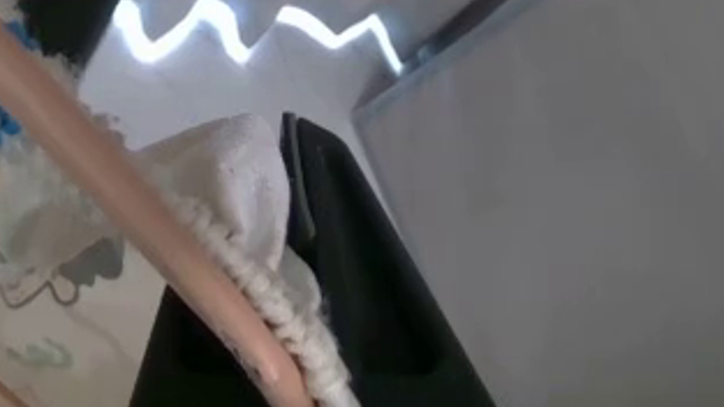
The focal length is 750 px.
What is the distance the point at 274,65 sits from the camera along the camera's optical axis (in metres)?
1.343

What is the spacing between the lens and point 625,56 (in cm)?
112.9

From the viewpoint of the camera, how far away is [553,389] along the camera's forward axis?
1.269 m

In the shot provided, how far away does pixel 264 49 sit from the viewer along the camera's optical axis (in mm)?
1343

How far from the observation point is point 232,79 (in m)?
1.284

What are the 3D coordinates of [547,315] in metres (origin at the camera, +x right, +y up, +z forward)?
(0.279, -0.174, 1.257)

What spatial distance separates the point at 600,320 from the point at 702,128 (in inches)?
12.34

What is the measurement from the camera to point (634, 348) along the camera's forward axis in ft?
3.856

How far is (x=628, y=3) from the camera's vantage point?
1.117m

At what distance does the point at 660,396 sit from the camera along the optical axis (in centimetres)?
116.4

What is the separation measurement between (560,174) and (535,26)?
0.232 meters

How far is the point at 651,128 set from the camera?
111.6 centimetres

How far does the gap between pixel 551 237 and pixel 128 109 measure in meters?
0.692

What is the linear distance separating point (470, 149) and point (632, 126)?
0.866 feet

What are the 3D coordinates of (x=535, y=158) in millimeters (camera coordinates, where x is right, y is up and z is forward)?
(261, 72, 1237)

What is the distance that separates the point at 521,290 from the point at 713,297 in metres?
0.276

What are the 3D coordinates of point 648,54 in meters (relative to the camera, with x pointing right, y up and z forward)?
(0.384, 0.207, 1.107)
